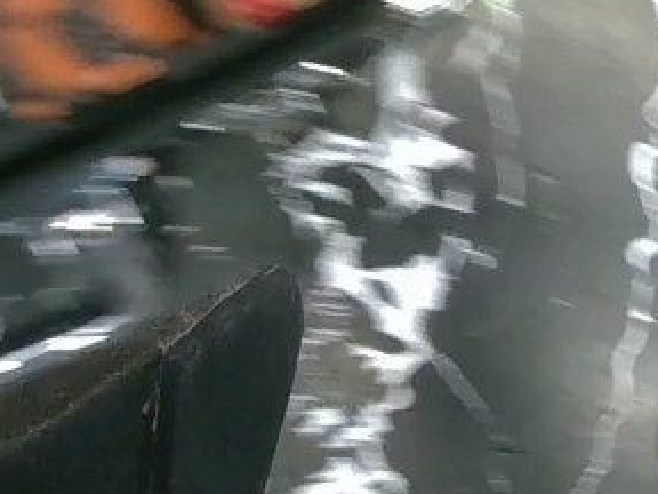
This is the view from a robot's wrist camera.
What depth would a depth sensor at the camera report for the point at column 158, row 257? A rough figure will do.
Around 0.25 meters
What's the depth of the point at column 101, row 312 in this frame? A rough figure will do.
Around 0.26 meters
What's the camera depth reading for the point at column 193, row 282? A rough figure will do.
Around 0.25 meters
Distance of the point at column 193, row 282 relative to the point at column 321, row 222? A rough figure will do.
Around 0.03 meters
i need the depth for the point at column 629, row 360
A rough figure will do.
Around 0.25 meters
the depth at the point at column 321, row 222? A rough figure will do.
Around 0.25 meters
